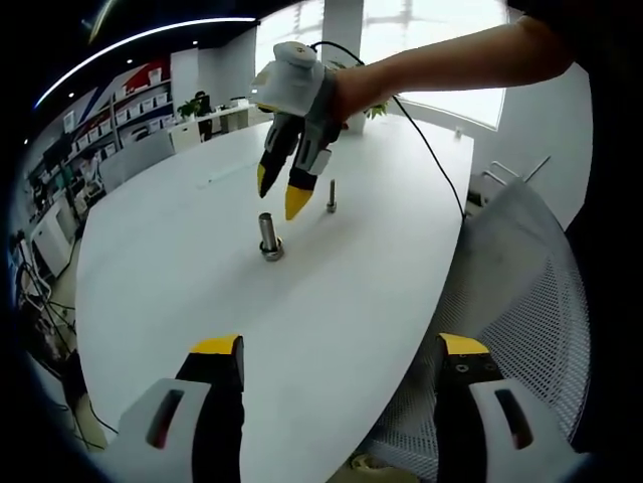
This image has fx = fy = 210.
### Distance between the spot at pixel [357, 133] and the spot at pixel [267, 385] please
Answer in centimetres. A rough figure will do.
97 cm

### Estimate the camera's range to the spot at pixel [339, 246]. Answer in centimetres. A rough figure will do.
31 cm

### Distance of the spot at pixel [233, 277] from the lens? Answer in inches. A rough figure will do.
10 in

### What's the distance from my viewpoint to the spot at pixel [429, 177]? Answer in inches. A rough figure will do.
21 in

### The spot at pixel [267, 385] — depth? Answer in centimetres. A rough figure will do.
16 cm

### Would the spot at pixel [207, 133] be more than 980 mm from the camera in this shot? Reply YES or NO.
YES

